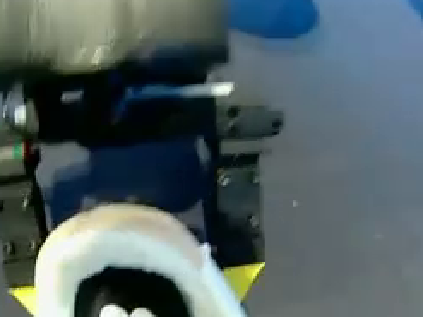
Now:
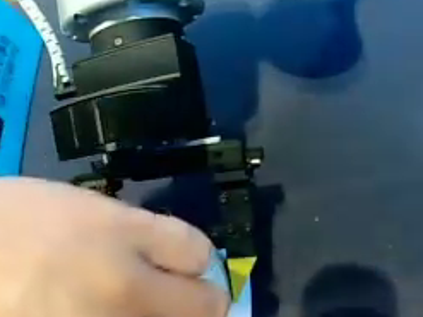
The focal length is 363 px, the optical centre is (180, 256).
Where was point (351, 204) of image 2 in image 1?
[331, 189]
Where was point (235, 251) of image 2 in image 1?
[235, 254]
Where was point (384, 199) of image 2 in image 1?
[365, 184]
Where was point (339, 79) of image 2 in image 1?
[299, 46]
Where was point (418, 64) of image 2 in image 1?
[378, 42]
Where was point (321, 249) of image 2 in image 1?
[304, 244]
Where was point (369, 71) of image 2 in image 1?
[329, 41]
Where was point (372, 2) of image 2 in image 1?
out of view
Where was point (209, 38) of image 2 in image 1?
out of view
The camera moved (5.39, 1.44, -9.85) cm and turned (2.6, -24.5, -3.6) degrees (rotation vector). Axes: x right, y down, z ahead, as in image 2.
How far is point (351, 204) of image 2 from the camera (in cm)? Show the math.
In image 1: (331, 189)
Lens distortion: too large to triangulate
Depth: about 26.4 cm
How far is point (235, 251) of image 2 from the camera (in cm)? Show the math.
In image 1: (235, 254)
Lens distortion: small
With the camera's turn undone = (235, 254) rotated by (-2.6, 24.5, 3.6) degrees = (416, 282)
Shift in x = 416 - 235 = 181 px
Pixels from centre = 416 - 180 = 236 px
Depth = (focal length * move right - pixels from centre * move ahead) / shift = (363 * 5.39 - 236 * (-9.85)) / 181 = (1956.57 - (-2324.6)) / 181 = 4281.17 / 181 = 23.7 cm
